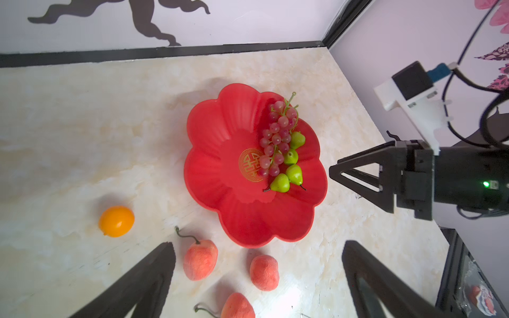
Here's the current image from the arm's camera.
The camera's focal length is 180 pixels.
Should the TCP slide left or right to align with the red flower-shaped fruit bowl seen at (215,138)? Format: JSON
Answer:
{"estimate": "left"}
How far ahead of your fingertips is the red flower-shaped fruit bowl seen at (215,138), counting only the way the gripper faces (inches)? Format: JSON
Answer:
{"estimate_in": 8.4}
